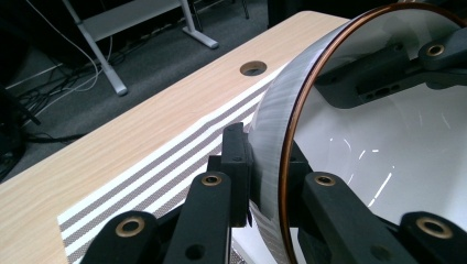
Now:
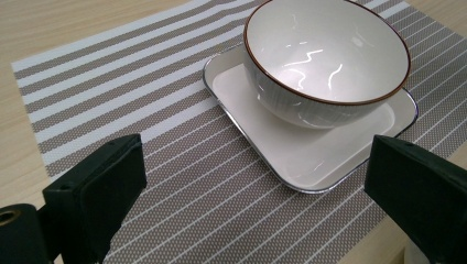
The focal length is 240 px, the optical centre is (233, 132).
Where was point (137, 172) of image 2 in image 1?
on the gripper
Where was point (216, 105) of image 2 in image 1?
hidden
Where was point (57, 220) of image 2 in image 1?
on the gripper
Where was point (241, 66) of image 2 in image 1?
hidden
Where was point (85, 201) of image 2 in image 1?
on the gripper
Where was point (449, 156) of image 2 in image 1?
hidden
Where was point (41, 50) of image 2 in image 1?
[78, 198]
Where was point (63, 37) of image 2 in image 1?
[94, 183]
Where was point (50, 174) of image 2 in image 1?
out of view
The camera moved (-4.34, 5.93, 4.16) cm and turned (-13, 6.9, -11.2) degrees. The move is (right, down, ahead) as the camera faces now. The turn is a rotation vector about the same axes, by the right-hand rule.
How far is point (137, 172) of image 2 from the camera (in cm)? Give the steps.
In image 1: it moves with the camera, so can't triangulate
Depth: about 8.8 cm
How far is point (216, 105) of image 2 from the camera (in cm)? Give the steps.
In image 1: hidden, so can't triangulate
Depth: about 21.8 cm
